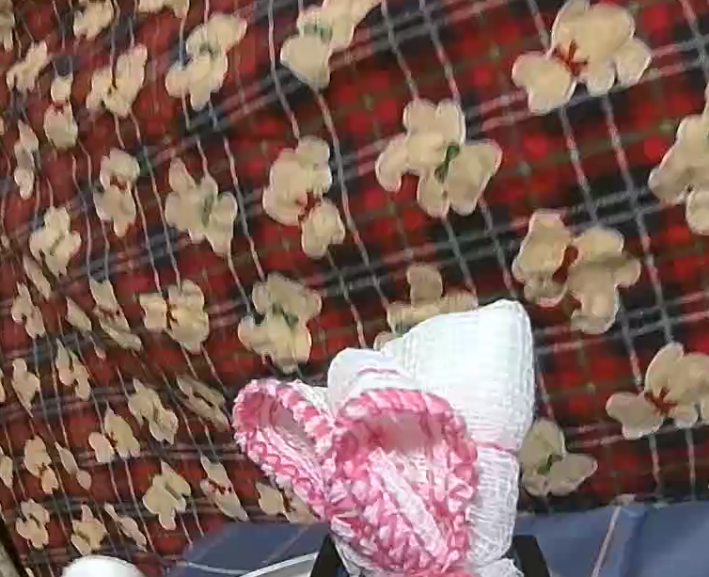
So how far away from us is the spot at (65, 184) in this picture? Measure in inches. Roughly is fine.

20 inches.

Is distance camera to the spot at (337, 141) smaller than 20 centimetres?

No.

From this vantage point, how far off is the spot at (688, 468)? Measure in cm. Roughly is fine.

32 centimetres.

